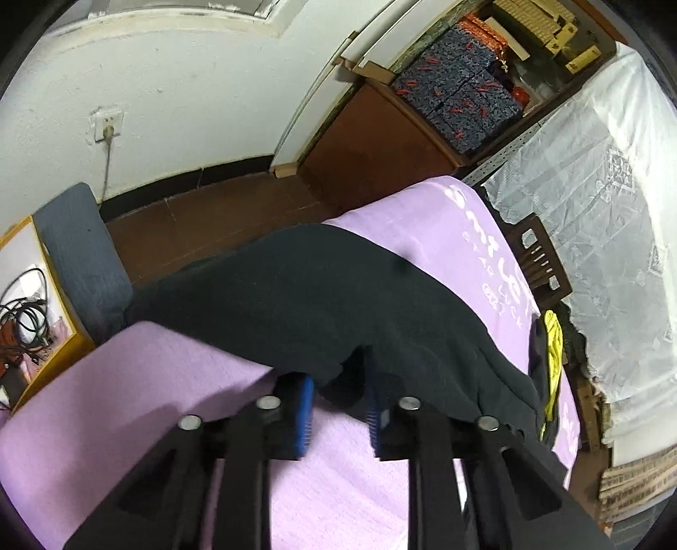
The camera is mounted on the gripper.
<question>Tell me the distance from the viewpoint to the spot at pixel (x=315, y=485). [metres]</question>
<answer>0.107 m</answer>
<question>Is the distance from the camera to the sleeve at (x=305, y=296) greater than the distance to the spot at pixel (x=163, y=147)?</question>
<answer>no</answer>
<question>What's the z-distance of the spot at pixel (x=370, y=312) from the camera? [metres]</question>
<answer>0.160 m</answer>
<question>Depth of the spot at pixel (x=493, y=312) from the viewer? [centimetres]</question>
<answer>30.8 cm</answer>
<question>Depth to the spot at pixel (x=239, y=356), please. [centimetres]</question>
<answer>11.2 cm</answer>
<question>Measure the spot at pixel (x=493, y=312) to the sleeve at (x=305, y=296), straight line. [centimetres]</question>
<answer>28.1 cm</answer>
